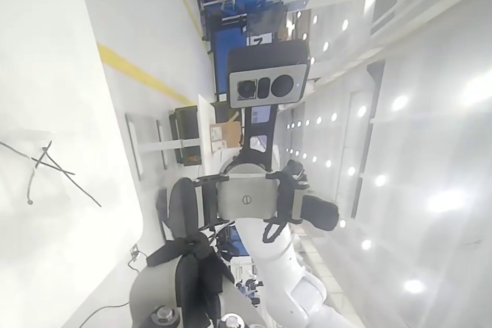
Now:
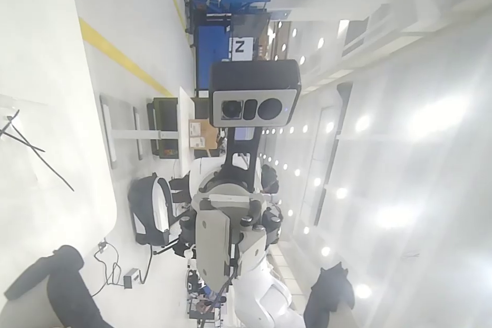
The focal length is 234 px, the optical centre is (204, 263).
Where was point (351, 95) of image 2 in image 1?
[384, 74]
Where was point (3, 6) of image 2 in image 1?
[35, 53]
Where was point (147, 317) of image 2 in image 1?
hidden
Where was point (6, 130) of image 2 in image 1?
[41, 160]
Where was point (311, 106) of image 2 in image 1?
[339, 93]
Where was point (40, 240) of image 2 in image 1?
[75, 252]
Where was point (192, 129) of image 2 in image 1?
[214, 134]
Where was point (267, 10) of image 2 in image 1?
[283, 2]
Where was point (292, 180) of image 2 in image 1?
[323, 172]
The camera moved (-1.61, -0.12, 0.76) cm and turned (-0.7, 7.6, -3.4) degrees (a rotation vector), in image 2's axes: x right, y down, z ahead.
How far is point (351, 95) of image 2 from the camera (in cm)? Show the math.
Match in image 1: (384, 74)
Lens distortion: small
With the camera's turn undone = (384, 74) rotated by (0.7, -7.6, 3.4) degrees = (350, 96)
Disparity in x = 350 - 351 = -1 px, too small to triangulate
Estimated depth ≈ 478.4 cm
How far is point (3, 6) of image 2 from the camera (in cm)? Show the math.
Match in image 1: (35, 53)
Lens distortion: small
With the camera's turn undone = (35, 53) rotated by (0.7, -7.6, 3.4) degrees = (-5, 12)
Disparity in x = -5 - 3 = -8 px, too small to triangulate
Estimated depth ≈ 26.6 cm
